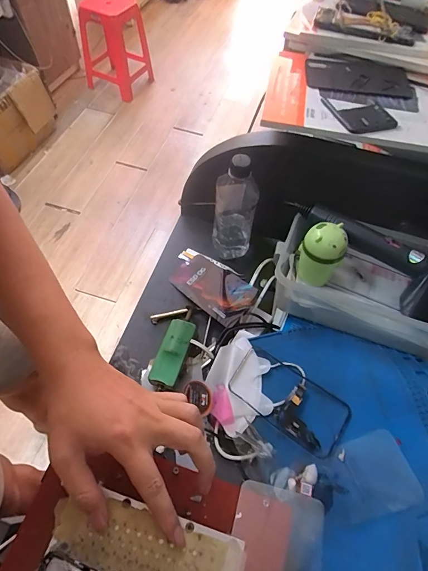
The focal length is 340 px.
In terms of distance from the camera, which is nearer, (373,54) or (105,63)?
(373,54)

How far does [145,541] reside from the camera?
293mm

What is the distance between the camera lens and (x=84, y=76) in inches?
89.49

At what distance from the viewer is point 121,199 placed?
1.76 m

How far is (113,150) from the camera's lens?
1961mm

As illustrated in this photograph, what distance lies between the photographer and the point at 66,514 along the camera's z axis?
0.978ft

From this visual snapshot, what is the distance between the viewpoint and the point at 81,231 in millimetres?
1648

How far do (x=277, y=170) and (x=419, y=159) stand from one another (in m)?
0.21

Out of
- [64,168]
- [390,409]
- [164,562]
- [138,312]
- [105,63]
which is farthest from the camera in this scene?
[105,63]

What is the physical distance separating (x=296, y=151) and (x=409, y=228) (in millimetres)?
201

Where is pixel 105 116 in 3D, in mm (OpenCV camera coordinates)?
(-672, -1044, 2089)

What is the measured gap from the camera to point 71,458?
28.8cm

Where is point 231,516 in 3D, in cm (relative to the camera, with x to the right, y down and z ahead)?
(1.8, 23.6, 34.6)

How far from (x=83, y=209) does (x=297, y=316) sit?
5.021 ft

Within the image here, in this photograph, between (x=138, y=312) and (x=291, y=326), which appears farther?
(x=138, y=312)

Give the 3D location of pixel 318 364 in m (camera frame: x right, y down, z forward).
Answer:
(0.138, 0.104, 0.447)

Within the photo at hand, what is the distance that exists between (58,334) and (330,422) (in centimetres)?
33.2

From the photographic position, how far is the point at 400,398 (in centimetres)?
40.6

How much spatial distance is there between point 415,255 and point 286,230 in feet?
0.73

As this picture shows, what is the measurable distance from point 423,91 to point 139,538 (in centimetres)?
64.7

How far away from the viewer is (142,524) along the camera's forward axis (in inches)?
11.75

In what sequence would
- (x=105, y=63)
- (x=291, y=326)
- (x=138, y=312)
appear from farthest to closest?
(x=105, y=63) > (x=138, y=312) > (x=291, y=326)

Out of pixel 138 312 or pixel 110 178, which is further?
pixel 110 178
